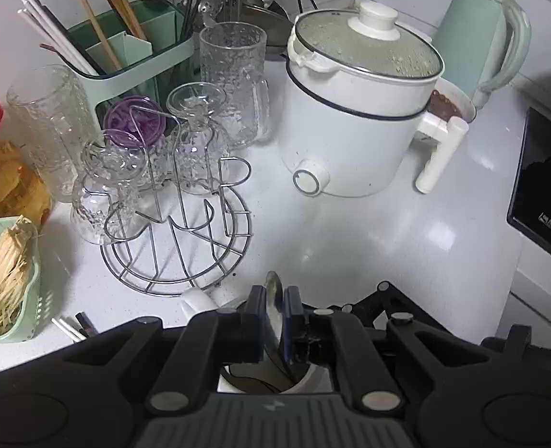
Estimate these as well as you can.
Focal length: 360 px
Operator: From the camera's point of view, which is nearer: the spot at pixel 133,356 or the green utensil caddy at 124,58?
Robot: The spot at pixel 133,356 is closer to the camera.
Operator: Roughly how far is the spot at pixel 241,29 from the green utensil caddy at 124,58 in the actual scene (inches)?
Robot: Roughly 5.7 inches.
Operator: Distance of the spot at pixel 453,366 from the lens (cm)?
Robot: It's roughly 7.9 centimetres from the lens.
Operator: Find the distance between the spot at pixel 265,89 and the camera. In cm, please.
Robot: Roughly 37.9 centimetres from the viewpoint.
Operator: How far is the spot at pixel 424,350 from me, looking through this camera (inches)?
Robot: The spot at pixel 424,350 sits about 3.1 inches away.
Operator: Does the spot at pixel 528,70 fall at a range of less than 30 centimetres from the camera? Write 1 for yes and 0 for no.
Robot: 0
